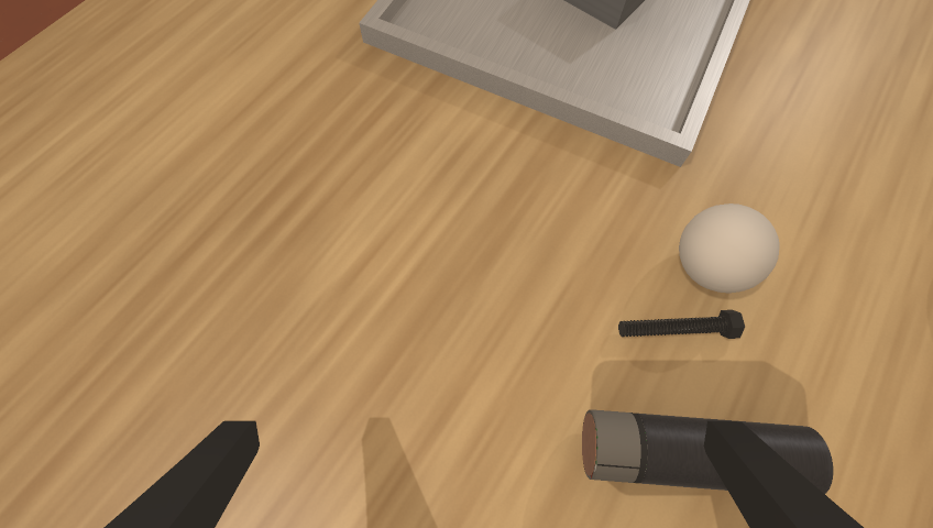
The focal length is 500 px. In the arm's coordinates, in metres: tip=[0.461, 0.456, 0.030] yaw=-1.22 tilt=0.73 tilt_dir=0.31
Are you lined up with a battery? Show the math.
Battery: at (683, 451)
Spot straight below the gripper: (473, 449)
Gap right in the picture ≈ 0.062 m
Gap up in the picture ≈ -0.001 m
Picture right, in the arm's axes = (cos(yaw), sin(yaw)) = (cos(-1.22), sin(-1.22)) = (0.344, -0.939)
Picture up, in the arm's axes = (-sin(yaw), cos(yaw)) = (0.939, 0.344)
Move = gap right × picture right + gap up × picture up = 0.062 × (0.344, -0.939) + (-0.001) × (0.939, 0.344) = (0.020, -0.059) m
Target = tip + move = (0.461, 0.456) + (0.020, -0.059) = (0.481, 0.397) m
Length of the move = √(0.020² + (-0.059)²) = 0.062 m
Lined up (within 0.02 m)? 0.062 ≥ 0.02, so no
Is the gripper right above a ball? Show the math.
Ball: at (728, 248)
Spot straight below the gripper: (473, 449)
Gap right in the picture ≈ 0.085 m
Gap up in the picture ≈ 0.061 m
Picture right, in the arm's axes = (cos(yaw), sin(yaw)) = (cos(-1.22), sin(-1.22)) = (0.344, -0.939)
Picture up, in the arm's axes = (-sin(yaw), cos(yaw)) = (0.939, 0.344)
Move = gap right × picture right + gap up × picture up = 0.085 × (0.344, -0.939) + 0.061 × (0.939, 0.344) = (0.087, -0.059) m
Target = tip + move = (0.461, 0.456) + (0.087, -0.059) = (0.548, 0.397) m
Length of the move = √(0.087² + (-0.059)²) = 0.105 m
Lined up (within 0.02 m)? 0.105 ≥ 0.02, so no
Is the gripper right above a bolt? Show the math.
Bolt: at (685, 326)
Spot straight below the gripper: (473, 449)
Gap right in the picture ≈ 0.077 m
Gap up in the picture ≈ 0.041 m
Picture right, in the arm's axes = (cos(yaw), sin(yaw)) = (cos(-1.22), sin(-1.22)) = (0.344, -0.939)
Picture up, in the arm's axes = (-sin(yaw), cos(yaw)) = (0.939, 0.344)
Move = gap right × picture right + gap up × picture up = 0.077 × (0.344, -0.939) + 0.041 × (0.939, 0.344) = (0.065, -0.058) m
Target = tip + move = (0.461, 0.456) + (0.065, -0.058) = (0.526, 0.398) m
Length of the move = √(0.065² + (-0.058)²) = 0.087 m
Lined up (within 0.02 m)? 0.087 ≥ 0.02, so no
